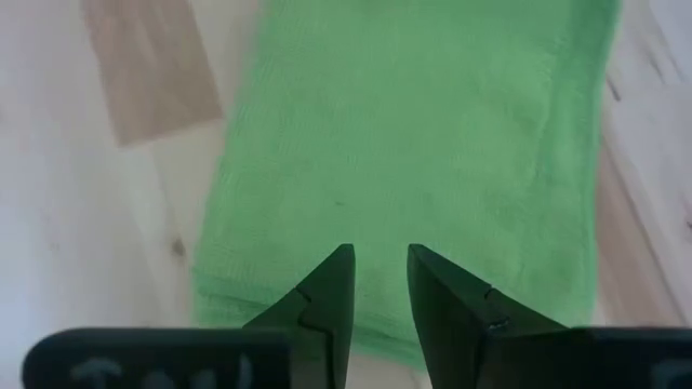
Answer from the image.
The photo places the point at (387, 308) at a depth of 14.4cm.
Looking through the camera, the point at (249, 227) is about 14.7cm away.
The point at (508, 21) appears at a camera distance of 17.1cm.
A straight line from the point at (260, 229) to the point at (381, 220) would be 5.1cm long.
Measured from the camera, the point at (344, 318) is 7.6cm away.
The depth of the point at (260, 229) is 14.7cm.
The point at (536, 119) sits 16.4cm from the camera.
